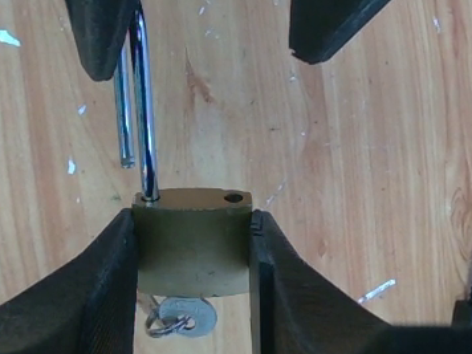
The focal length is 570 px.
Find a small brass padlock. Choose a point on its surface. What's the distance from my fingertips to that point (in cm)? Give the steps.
Where the fingertips would meet: at (198, 225), depth ≈ 14.9 cm
Small brass padlock: at (192, 223), depth ≈ 13.8 cm
Ahead = object depth - fingertip depth = 13.8 - 14.9 = -1.1 cm
Right of the fingertips ≈ -0.1 cm
Down from the fingertips ≈ -0.2 cm
Total distance = √(ahead² + right² + down²) = √((-1.1)² + (-0.1)² + (-0.2)²) = 1.1 cm
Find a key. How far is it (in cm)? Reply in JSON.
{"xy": [178, 306], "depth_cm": 15.4}
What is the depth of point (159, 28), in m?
0.27
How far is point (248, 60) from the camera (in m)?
0.29
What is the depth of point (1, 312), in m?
0.08
